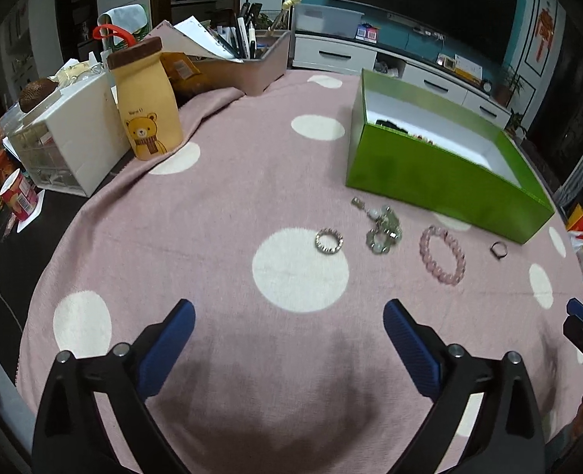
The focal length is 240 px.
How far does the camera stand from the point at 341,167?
24.3 centimetres

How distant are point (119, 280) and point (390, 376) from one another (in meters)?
0.215

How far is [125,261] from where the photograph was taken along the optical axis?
6.35 inches

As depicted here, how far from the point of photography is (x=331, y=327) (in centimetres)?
15.0

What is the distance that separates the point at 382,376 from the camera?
131mm

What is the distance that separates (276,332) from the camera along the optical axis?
146 mm

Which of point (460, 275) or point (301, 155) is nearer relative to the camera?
point (460, 275)

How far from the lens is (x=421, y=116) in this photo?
308mm

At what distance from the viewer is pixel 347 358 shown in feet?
0.455

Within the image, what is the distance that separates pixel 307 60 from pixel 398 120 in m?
1.543

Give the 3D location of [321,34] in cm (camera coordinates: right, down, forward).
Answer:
(22.0, -142.6, 121.4)

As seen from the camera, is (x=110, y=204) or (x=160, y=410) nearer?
(x=160, y=410)

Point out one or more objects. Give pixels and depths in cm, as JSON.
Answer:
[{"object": "pink fuzzy cloth", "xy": [226, 205], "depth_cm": 20.2}, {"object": "beige tray", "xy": [249, 72], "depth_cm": 30.3}, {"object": "soft yellow bottle-shaped case", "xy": [147, 105], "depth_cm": 18.5}]

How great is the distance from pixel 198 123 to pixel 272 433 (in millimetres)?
327

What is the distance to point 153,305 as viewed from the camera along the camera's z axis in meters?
0.145

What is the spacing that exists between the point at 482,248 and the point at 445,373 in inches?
8.44

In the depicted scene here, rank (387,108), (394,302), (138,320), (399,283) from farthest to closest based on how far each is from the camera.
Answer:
(387,108), (399,283), (138,320), (394,302)

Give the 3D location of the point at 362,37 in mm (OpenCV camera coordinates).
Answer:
(527, -1462, 1220)
